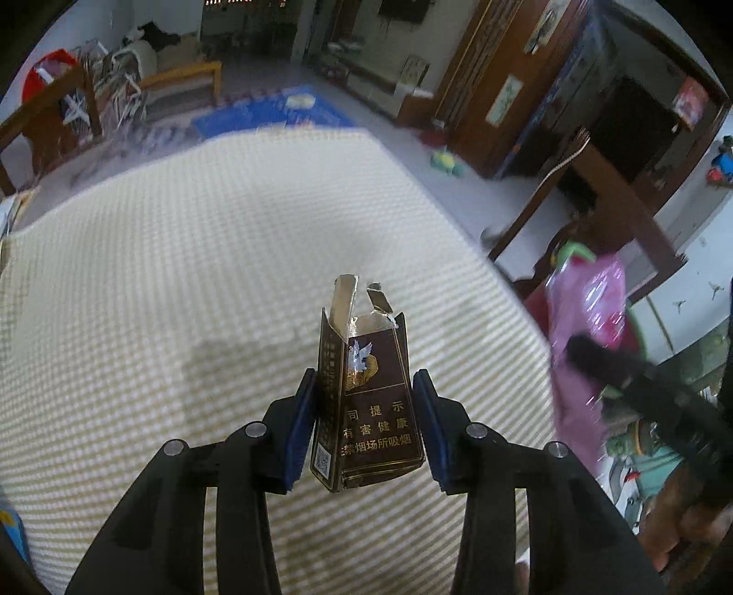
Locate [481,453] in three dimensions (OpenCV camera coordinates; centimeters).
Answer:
(3.2, 4.1, 6.7)

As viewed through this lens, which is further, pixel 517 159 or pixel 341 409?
pixel 517 159

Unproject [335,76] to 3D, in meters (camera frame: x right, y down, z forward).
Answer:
(-0.358, -2.675, 2.413)

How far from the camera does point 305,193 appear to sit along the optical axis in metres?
0.30

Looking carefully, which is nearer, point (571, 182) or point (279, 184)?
point (279, 184)

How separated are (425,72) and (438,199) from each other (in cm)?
157.5

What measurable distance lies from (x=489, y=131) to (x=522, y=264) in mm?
1157

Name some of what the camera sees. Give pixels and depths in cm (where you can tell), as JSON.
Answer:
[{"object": "yellow-and-white checked cloth", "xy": [183, 275], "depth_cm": 21.3}, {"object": "wrapper", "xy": [591, 311]}, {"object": "cigarette pack", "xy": [367, 403], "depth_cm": 10.8}]

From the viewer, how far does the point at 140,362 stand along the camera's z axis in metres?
0.17

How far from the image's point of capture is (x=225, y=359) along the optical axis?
191 millimetres

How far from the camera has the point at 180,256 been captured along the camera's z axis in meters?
0.22

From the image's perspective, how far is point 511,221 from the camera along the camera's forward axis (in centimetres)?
184.8

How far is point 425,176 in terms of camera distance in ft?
5.89

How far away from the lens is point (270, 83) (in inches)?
87.28

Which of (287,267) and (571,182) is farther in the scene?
(571,182)

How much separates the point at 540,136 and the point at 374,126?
154.6cm

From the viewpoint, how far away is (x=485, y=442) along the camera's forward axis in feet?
0.23

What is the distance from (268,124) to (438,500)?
519mm
